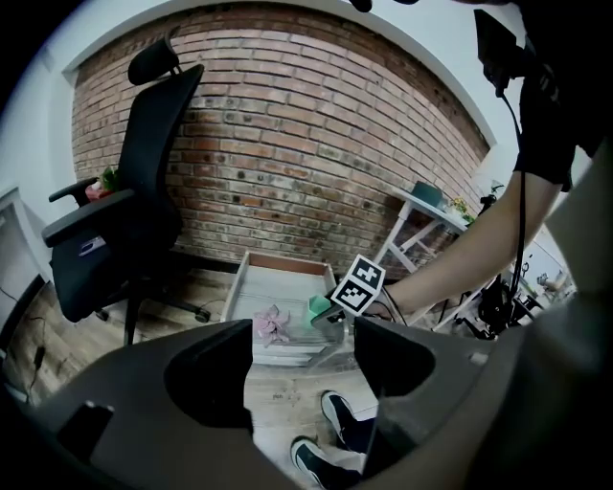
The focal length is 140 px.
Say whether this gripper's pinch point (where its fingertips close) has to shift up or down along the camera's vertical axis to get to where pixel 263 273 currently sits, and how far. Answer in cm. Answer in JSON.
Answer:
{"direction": "down", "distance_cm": 4.8}

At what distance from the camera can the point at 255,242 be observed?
2.609 ft

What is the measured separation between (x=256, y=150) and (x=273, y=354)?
792 millimetres

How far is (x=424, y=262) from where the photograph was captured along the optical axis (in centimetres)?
112.7

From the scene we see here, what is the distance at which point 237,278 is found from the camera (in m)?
0.398

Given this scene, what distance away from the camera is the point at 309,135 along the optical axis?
52.7 cm

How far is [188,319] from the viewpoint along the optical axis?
0.559 metres

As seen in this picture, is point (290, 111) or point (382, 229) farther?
point (382, 229)

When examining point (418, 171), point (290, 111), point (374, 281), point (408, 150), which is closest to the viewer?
point (374, 281)

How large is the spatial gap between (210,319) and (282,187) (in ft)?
2.441

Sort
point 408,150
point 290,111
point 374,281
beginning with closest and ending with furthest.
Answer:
point 374,281
point 290,111
point 408,150

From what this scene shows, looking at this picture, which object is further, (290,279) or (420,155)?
(420,155)

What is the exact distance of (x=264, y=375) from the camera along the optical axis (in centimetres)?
48.7

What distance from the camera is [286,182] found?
0.633 meters

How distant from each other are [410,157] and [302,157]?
57.8cm

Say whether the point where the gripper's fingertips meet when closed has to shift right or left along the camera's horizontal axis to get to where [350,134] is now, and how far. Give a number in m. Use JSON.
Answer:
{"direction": "right", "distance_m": 0.183}

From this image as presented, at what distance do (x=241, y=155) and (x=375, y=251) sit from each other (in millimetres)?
966

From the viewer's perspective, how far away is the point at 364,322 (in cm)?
8.1

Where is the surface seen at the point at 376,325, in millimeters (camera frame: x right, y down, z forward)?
(38, 43, 69)

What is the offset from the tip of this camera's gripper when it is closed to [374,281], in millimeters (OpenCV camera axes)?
(110, 9, 128)

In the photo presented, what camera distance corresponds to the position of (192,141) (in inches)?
17.96

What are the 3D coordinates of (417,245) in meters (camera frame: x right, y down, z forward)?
(0.873, -0.007, 0.992)

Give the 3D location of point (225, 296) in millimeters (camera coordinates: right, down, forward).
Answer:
(-462, 284, 742)

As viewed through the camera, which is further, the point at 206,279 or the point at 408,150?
the point at 206,279

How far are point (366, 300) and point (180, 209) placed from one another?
2.977ft

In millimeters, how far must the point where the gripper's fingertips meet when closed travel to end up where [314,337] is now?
336

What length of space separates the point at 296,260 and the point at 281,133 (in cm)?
53.0
